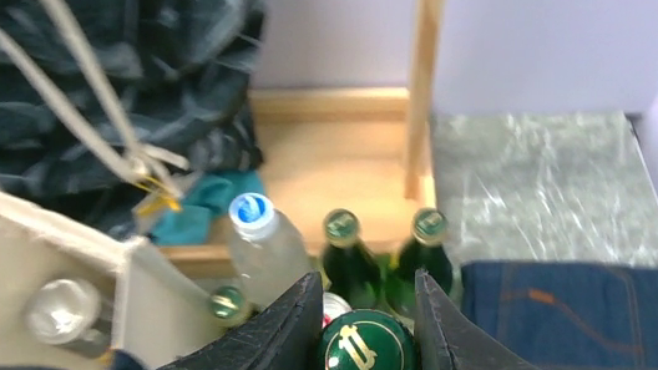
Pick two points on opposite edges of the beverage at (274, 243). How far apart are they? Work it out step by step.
True size ~ 5.9 cm
Opposite edges: (232, 258), (300, 235)
Size in the image = sqrt((300 - 232)**2 + (258 - 235)**2) = 72 px
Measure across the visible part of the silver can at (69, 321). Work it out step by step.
True size ~ 5.4 cm
Opposite edges: (61, 347), (83, 279)
Size in the image = sqrt((83 - 61)**2 + (347 - 279)**2) = 71 px
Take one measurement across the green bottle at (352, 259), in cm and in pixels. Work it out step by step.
True size ~ 4.4 cm
Opposite edges: (322, 268), (370, 254)
Size in the image = sqrt((370 - 322)**2 + (268 - 254)**2) = 50 px
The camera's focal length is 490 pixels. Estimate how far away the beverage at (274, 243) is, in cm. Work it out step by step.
Depth = focal length * true size / size in the image = 490 * 5.9 / 72 = 40.2 cm
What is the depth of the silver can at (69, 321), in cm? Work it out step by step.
Depth = focal length * true size / size in the image = 490 * 5.4 / 71 = 37.3 cm
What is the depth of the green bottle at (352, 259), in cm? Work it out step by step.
Depth = focal length * true size / size in the image = 490 * 4.4 / 50 = 43.1 cm
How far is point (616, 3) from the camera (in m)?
0.544
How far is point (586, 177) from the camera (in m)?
0.636
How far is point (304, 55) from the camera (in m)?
0.590
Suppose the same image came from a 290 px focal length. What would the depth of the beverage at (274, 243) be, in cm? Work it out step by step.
Depth = focal length * true size / size in the image = 290 * 5.9 / 72 = 23.8 cm
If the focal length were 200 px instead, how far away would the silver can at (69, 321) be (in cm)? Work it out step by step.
Depth = focal length * true size / size in the image = 200 * 5.4 / 71 = 15.2 cm
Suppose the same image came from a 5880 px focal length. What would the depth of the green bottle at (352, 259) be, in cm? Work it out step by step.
Depth = focal length * true size / size in the image = 5880 * 4.4 / 50 = 517.4 cm
